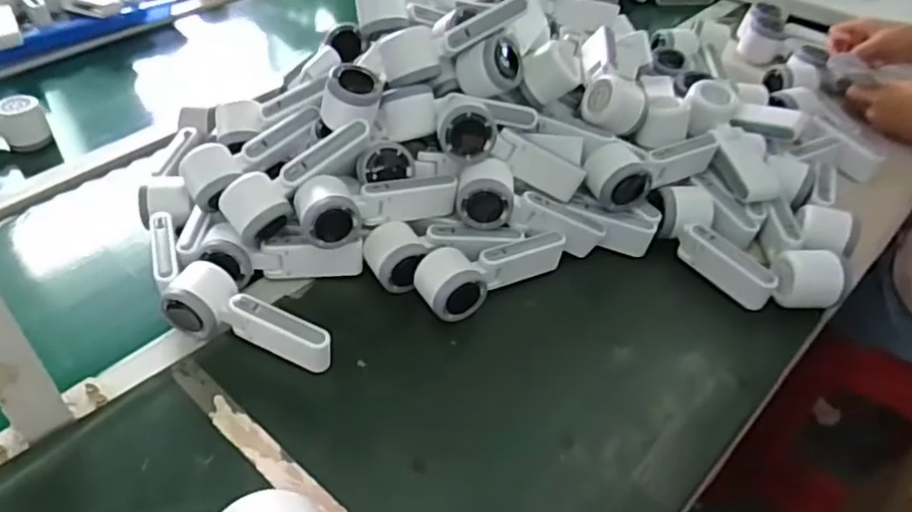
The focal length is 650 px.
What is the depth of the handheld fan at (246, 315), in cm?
61.5
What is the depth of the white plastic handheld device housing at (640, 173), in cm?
72.4
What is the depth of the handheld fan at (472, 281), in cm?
66.5
